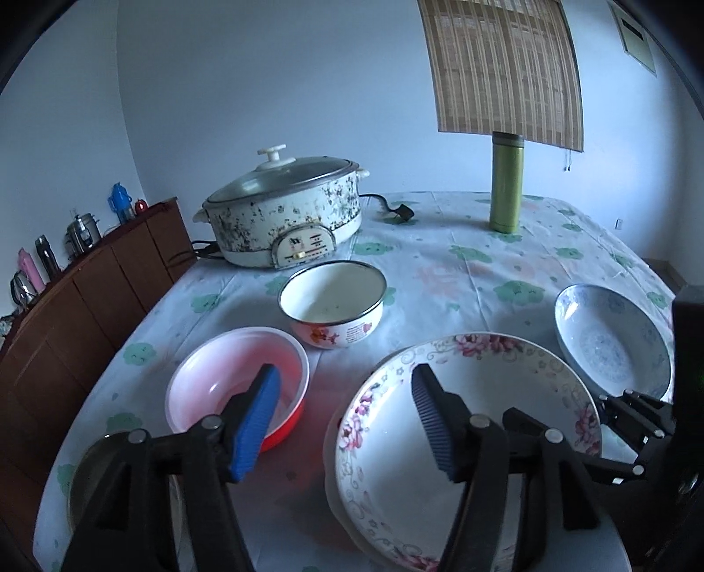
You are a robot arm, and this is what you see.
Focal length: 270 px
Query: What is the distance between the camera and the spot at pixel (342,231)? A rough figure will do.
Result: approximately 41 cm
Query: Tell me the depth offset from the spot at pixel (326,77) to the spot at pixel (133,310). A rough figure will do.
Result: approximately 28 cm
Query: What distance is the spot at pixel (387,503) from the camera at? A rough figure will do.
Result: approximately 13 cm
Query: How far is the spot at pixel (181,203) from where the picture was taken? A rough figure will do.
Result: approximately 196 cm
